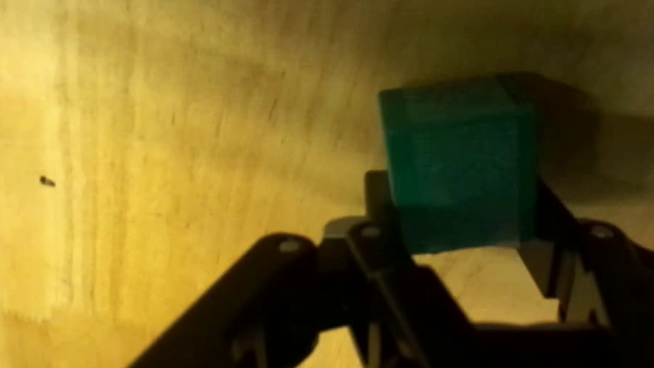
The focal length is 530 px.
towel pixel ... not in frame
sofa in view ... no
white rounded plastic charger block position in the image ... white rounded plastic charger block not found
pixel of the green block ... (464, 166)
